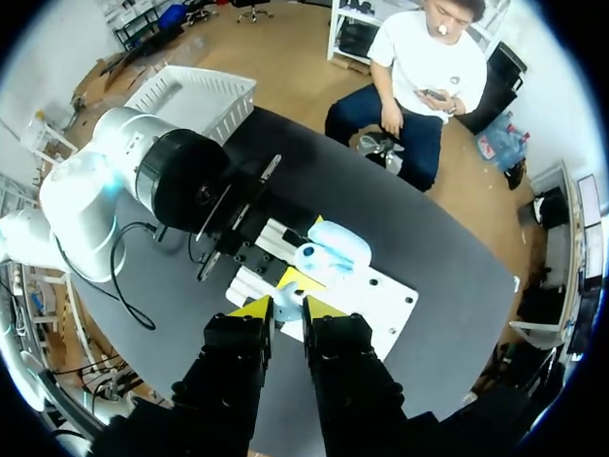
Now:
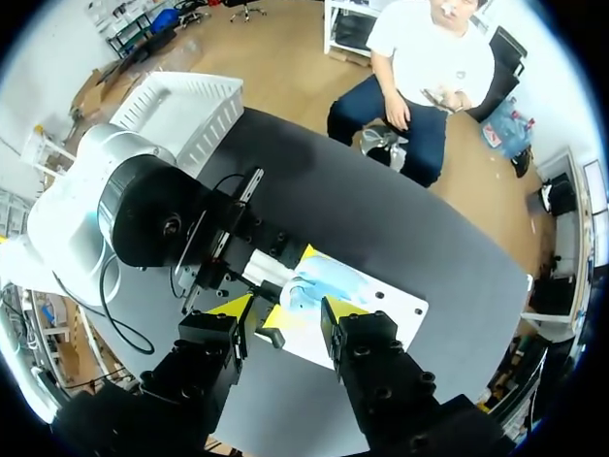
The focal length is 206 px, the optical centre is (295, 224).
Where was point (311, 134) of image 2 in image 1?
[314, 133]
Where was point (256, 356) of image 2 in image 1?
hidden
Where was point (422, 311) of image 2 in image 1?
[412, 300]
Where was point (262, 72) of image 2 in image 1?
[265, 74]
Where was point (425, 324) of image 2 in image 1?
[415, 313]
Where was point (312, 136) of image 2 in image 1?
[315, 135]
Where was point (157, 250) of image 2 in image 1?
[185, 216]
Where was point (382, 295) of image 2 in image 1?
[376, 282]
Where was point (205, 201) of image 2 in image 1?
[231, 176]
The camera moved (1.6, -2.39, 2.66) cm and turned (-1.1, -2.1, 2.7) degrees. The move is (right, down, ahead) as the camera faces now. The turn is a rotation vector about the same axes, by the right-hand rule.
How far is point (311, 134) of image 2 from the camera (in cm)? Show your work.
Same point in image 1: (314, 133)
Lens distortion: too large to triangulate
Depth by eye: about 34.8 cm
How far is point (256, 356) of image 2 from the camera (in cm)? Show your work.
Same point in image 1: hidden, so can't triangulate
Depth by eye: about 27.8 cm
